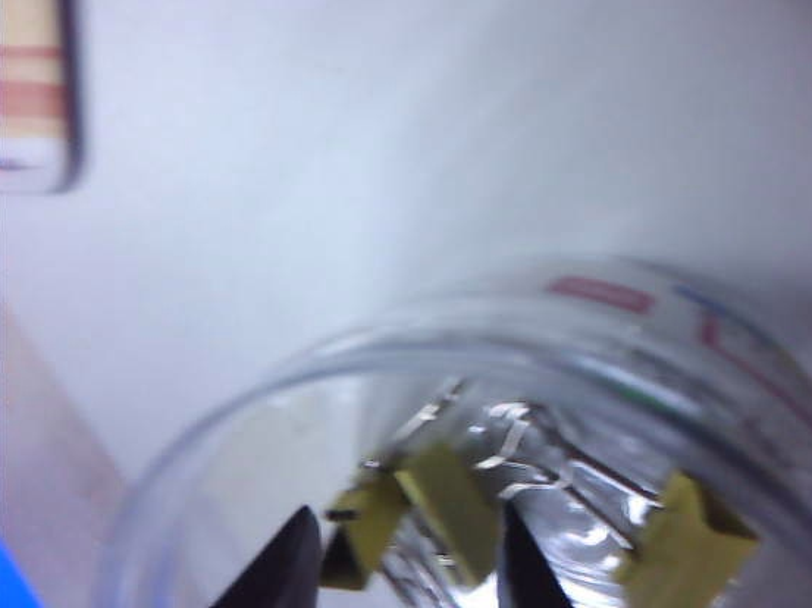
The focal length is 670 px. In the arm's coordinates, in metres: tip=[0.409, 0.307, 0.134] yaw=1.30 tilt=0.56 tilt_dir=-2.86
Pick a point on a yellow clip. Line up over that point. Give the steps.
Yellow clip: at (696, 545)
Going straight down, the gripper lands at: (496, 426)
Gap right in the image ≈ 0.038 m
Gap up in the image ≈ -0.011 m
Image right, in the arm's axes = (cos(yaw), sin(yaw)) = (cos(1.30), sin(1.30)) = (0.267, 0.964)
Image up, in the arm's axes = (-sin(yaw), cos(yaw)) = (-0.964, 0.267)
Move = gap right × image right + gap up × image up = 0.038 × (0.267, 0.964) + (-0.011) × (-0.964, 0.267) = (0.021, 0.034) m
Goal = tip + move = (0.409, 0.307) + (0.021, 0.034) = (0.430, 0.341) m
Distance to move = √(0.021² + 0.034²) = 0.040 m
Lined up already (within 0.02 m)? 0.040 ≥ 0.02, so no
